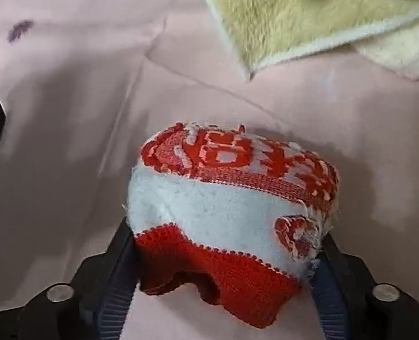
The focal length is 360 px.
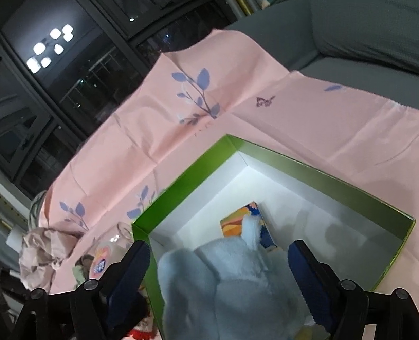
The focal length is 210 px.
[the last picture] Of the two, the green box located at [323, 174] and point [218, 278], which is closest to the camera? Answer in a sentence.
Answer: Point [218, 278] is nearer the lens.
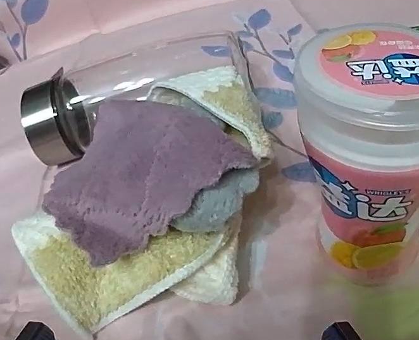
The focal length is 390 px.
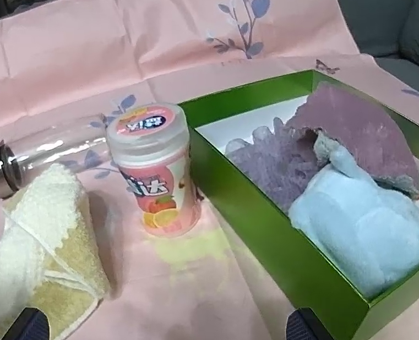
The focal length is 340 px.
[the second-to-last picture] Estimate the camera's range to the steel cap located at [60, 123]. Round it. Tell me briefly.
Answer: About 26 cm from the camera.
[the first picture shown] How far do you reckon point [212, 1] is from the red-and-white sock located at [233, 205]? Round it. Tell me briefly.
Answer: Estimated: 10 cm.
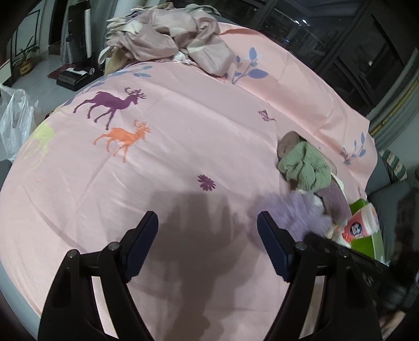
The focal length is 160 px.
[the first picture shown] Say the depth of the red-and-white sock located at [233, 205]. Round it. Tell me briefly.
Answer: 10 cm.
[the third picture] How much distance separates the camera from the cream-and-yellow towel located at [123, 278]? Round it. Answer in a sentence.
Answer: That's 18 cm.
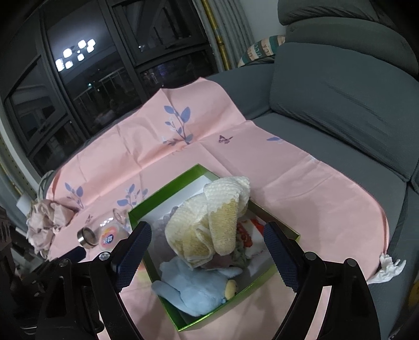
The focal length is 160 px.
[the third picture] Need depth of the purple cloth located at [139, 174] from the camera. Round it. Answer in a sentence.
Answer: The camera is 17 cm from the purple cloth located at [139, 174].
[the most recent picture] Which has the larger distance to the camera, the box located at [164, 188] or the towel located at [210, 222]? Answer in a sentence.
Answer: The more distant is the box.
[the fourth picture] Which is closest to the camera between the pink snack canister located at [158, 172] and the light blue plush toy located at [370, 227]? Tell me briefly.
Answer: The light blue plush toy.
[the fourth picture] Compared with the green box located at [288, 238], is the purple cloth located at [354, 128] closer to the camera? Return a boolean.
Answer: False
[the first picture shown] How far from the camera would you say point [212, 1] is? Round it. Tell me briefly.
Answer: Roughly 14 cm.
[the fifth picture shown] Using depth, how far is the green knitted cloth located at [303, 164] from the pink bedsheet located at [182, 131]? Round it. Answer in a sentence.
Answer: It comes to 20 cm.
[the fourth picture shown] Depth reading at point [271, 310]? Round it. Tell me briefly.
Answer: 23 cm or so.
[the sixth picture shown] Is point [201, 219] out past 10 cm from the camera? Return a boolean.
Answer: True
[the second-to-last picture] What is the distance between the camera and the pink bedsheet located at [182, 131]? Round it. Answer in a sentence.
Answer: I'd say 24 cm.
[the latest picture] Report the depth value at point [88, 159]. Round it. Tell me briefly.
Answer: Estimated at 56 cm.
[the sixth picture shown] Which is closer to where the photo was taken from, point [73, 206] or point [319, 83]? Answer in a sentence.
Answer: Point [319, 83] is closer to the camera.
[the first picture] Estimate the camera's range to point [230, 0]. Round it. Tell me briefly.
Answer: About 14 cm.
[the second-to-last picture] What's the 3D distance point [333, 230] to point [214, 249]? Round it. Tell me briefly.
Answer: Close to 25 cm.
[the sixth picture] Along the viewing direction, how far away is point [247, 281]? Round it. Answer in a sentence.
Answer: Point [247, 281] sits about 22 cm away.
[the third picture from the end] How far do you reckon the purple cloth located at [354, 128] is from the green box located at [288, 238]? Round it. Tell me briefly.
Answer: Estimated: 11 cm.
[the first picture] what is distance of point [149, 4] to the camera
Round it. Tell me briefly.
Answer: Close to 20 cm.
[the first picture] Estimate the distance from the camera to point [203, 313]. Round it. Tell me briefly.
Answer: Depth: 13 cm.
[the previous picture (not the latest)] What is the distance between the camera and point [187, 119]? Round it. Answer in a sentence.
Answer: The camera is 26 cm from point [187, 119].
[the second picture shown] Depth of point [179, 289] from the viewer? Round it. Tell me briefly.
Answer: About 11 cm.
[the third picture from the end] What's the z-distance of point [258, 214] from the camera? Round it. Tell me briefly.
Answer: Roughly 24 cm.
